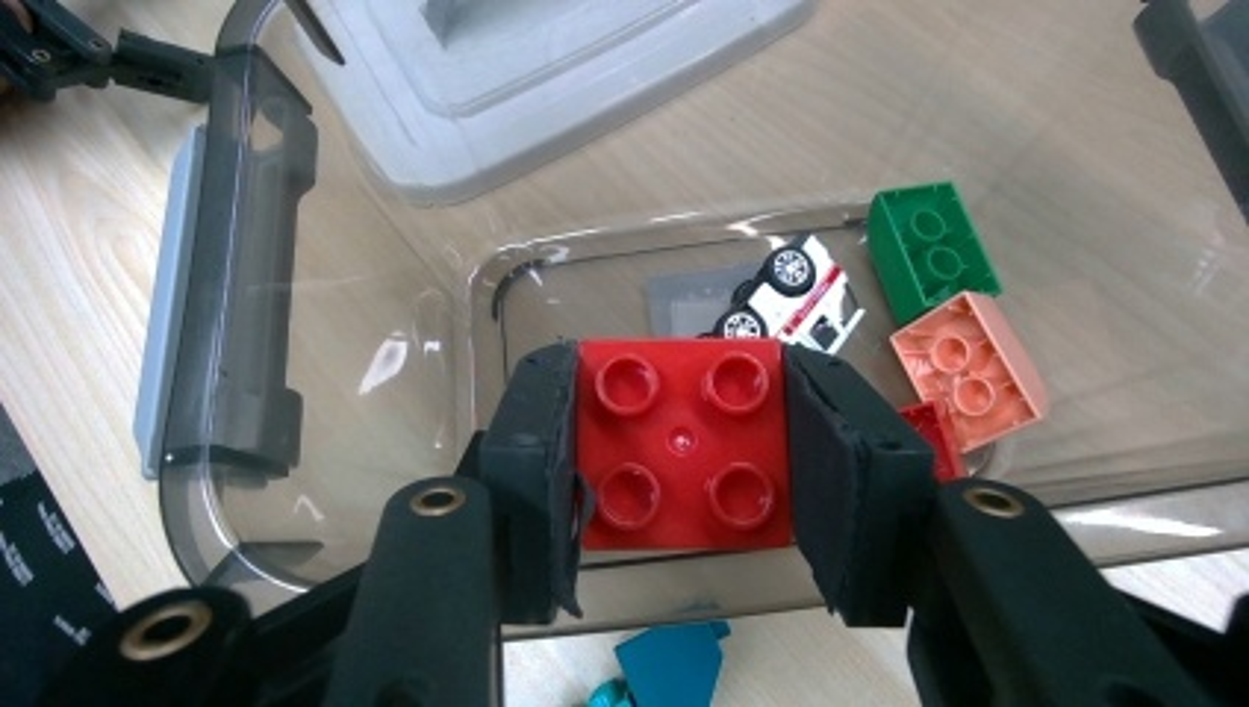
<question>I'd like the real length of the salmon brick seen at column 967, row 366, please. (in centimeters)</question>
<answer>4.7 cm.</answer>
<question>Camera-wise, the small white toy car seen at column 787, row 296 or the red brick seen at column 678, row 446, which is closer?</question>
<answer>The red brick.</answer>
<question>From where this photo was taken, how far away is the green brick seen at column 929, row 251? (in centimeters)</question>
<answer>23.2 cm.</answer>
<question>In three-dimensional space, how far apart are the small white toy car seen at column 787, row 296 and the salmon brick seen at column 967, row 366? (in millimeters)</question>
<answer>68 mm.</answer>
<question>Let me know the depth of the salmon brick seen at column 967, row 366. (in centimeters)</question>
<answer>21.7 cm.</answer>
